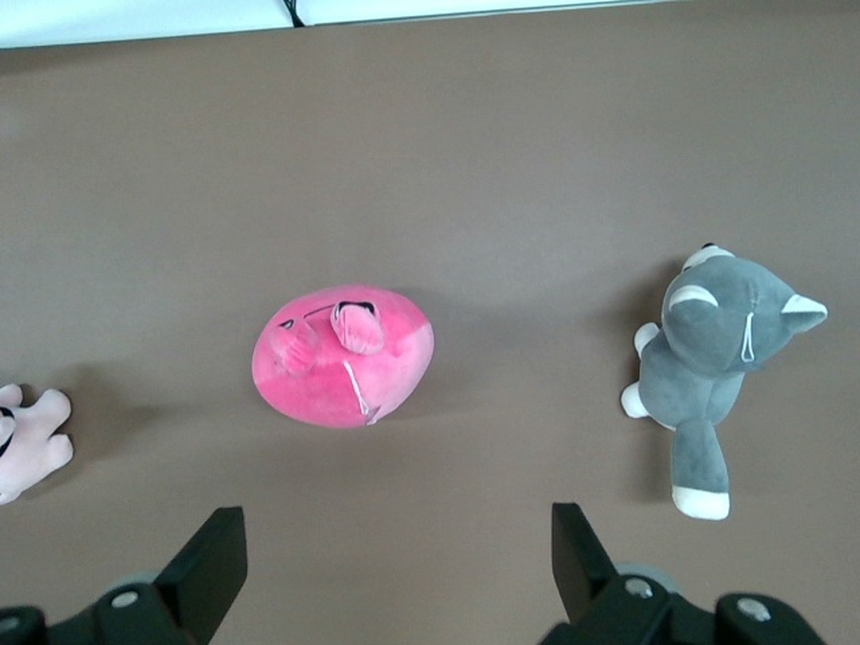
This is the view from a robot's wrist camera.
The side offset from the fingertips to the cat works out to 28.6 cm to the right.
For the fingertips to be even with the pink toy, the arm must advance 30.7 cm.
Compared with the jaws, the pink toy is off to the left.
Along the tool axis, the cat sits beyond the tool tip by 32.4 cm.
